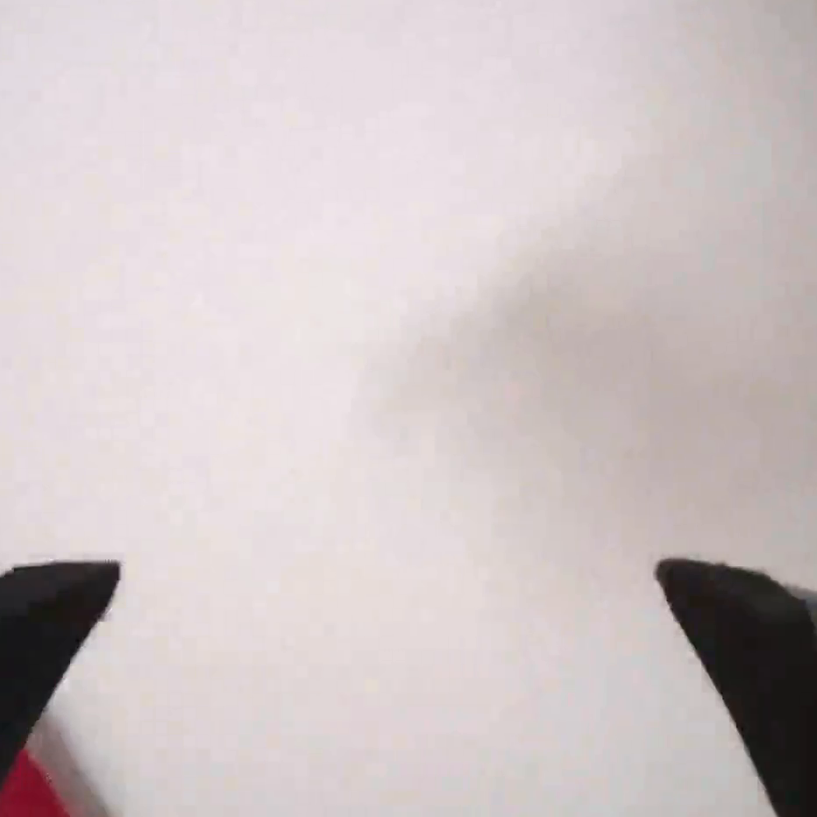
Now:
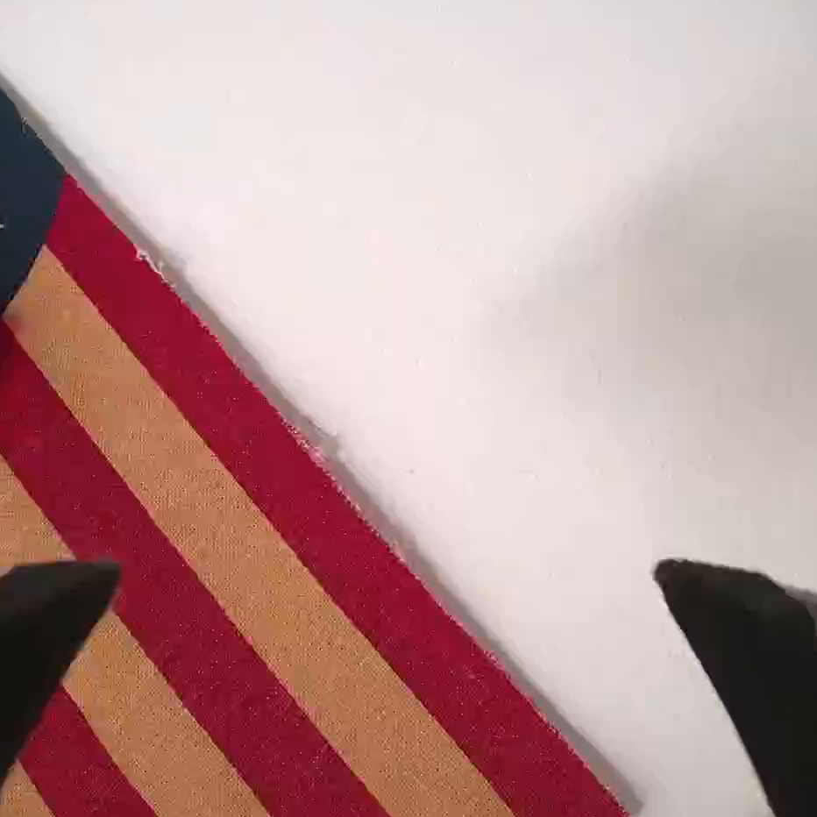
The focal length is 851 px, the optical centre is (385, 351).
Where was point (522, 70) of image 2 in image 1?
[283, 163]
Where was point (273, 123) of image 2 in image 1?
out of view
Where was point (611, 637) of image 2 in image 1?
out of view
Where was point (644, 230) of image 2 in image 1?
[389, 375]
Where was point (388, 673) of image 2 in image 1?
out of view
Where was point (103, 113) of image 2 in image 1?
out of view
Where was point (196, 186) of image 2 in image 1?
out of view
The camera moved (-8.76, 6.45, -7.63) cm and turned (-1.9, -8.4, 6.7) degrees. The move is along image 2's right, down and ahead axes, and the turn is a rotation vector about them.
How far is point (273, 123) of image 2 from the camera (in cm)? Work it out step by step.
Same point in image 1: out of view, so can't triangulate
Depth ~ 54.9 cm
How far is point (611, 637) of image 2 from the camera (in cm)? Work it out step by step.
Same point in image 1: out of view, so can't triangulate
Depth ~ 43.5 cm
